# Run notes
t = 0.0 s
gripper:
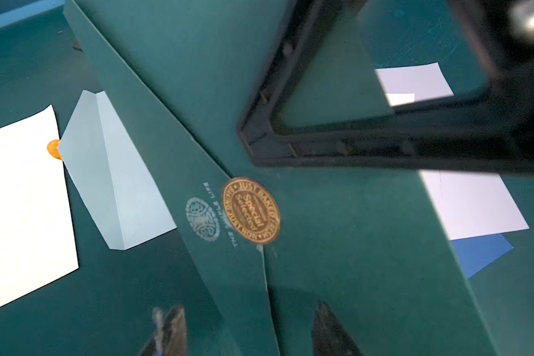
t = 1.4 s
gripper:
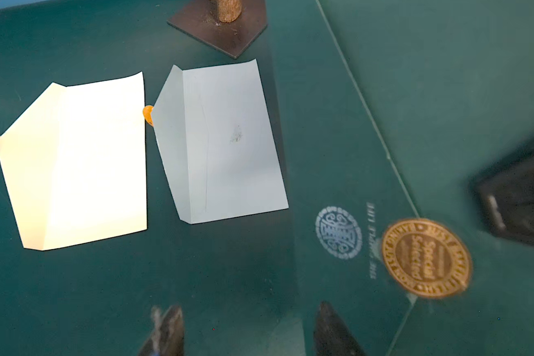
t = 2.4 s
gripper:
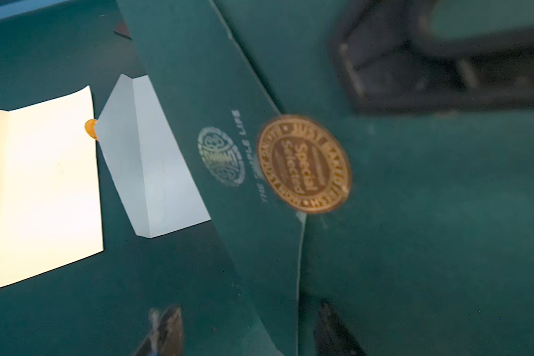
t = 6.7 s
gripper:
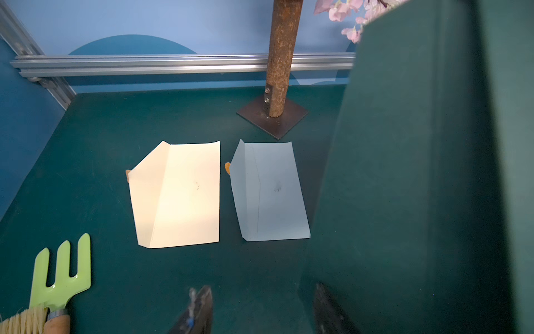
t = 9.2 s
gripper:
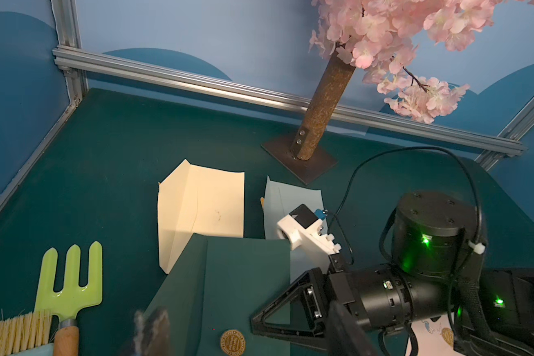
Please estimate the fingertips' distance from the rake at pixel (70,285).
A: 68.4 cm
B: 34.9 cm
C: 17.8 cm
B
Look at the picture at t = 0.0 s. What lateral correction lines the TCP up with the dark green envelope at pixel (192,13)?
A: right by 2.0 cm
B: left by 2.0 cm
B
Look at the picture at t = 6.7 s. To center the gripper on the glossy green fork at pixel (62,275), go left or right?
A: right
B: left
B
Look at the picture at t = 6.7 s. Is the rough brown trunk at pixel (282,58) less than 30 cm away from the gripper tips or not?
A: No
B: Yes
A
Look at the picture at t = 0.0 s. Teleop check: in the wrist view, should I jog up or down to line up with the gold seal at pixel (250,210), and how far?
Up by 1.8 cm
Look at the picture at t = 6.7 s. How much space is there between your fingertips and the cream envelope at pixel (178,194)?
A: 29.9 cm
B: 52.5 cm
A
